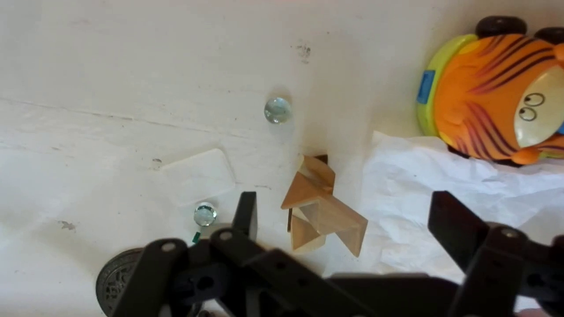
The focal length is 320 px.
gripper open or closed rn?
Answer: It's open, with a wide gap between the two black fingers.
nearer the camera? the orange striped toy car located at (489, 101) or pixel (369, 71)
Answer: orange striped toy car located at (489, 101)
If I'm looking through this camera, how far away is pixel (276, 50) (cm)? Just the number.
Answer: 22.7
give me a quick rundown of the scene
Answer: Black gripper fingers come in from the bottom edge over a scuffed, pale surface. Between them is a brown folded-looking object with pointed flaps, with crumpled white paper or tissue to its right and a striped animal-faced toy with wheels at the upper right. A couple of clear, shiny round pieces are to the left of the folded object, and a dark round item is partly hidden at the lower left.
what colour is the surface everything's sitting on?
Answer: The surface is white, with some dark scuffs and marks.
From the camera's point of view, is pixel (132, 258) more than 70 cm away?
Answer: No
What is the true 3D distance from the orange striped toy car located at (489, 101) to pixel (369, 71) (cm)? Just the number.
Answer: 8.0
